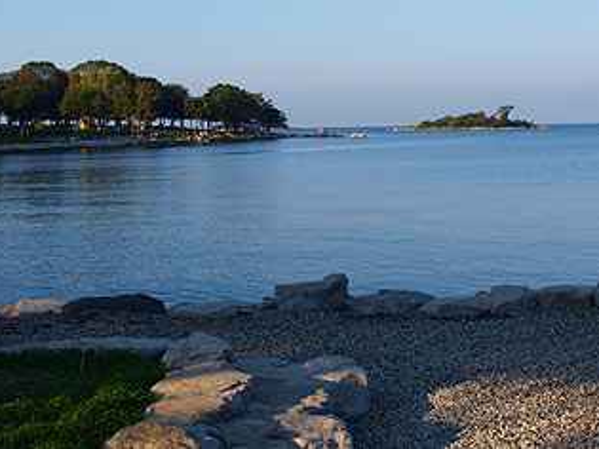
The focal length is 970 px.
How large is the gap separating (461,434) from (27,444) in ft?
10.6

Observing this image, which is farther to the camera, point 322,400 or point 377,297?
point 377,297

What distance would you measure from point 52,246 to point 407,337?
52.5 ft

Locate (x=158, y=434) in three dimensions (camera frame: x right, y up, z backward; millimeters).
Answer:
(-956, -1434, -6680)

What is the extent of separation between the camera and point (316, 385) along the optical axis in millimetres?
8580

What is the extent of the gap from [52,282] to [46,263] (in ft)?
8.60

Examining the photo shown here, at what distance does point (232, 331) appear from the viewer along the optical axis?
12.5m

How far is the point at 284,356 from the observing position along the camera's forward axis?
10.8 metres

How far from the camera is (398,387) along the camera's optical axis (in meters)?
9.17

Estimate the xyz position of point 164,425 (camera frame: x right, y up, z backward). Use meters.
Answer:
(-0.94, -1.41, -6.87)

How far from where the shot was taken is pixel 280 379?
8.86 metres

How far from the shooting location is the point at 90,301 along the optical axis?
14775mm

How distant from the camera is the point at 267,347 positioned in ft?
37.2

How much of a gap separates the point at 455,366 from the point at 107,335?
465 centimetres

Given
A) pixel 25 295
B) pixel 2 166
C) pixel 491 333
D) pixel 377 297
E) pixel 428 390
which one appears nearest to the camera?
pixel 428 390

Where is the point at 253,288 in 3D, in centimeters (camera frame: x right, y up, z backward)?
(-86, -122, -1856)

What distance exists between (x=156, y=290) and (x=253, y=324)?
238 inches

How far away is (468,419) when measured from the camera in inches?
310

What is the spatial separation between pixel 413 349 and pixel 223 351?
2565 millimetres

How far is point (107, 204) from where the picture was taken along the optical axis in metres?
38.7

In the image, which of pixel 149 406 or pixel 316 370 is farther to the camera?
pixel 316 370

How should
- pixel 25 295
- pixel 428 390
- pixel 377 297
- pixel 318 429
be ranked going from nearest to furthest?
pixel 318 429 → pixel 428 390 → pixel 377 297 → pixel 25 295

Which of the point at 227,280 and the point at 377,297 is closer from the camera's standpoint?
the point at 377,297
